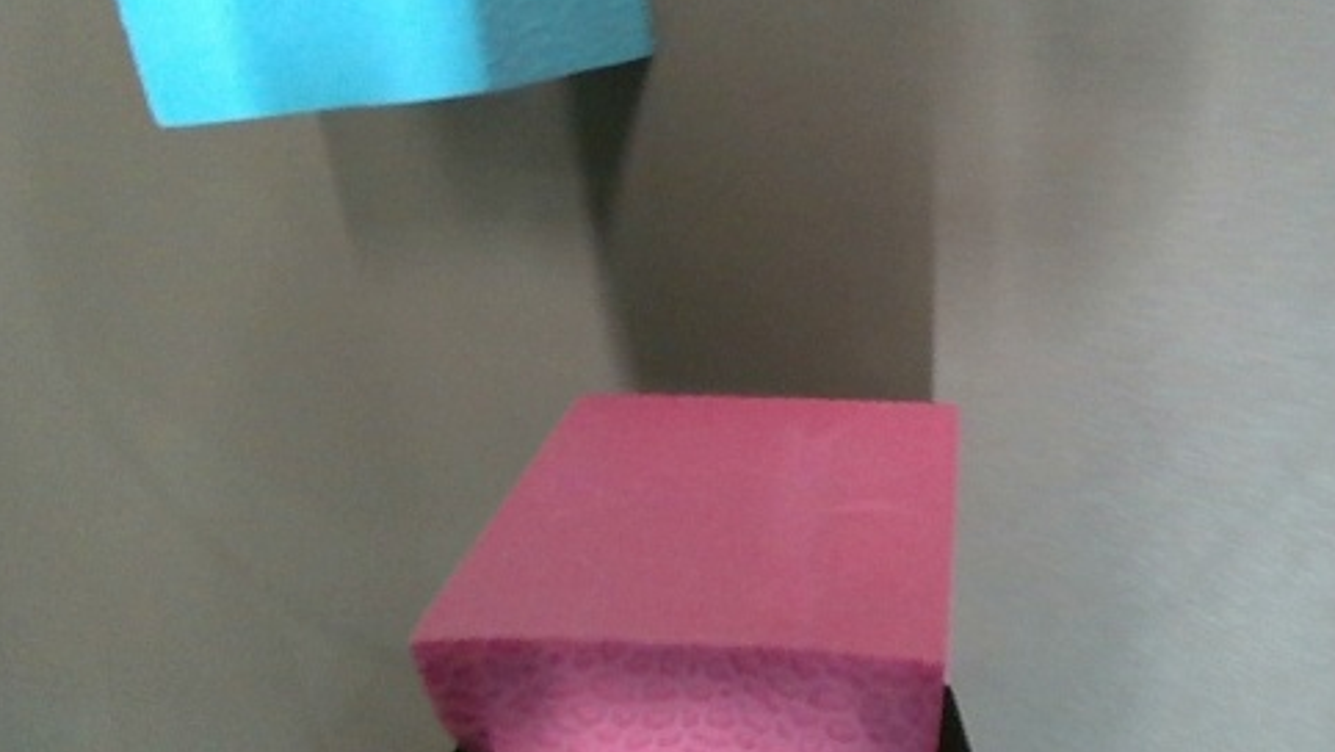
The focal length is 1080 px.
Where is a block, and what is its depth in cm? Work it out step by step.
Pixel: (689, 637)
Opposite edges: (427, 687), (938, 711)
Apparent span = √((938 - 427)² + (711 - 687)²) = 512 px
Real span ≈ 5.9 cm
Depth = focal length × real span / apparent span = 1080 × 5.9 / 512 = 12.4 cm
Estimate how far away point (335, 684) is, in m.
0.288
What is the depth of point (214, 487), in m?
0.274
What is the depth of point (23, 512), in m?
0.297
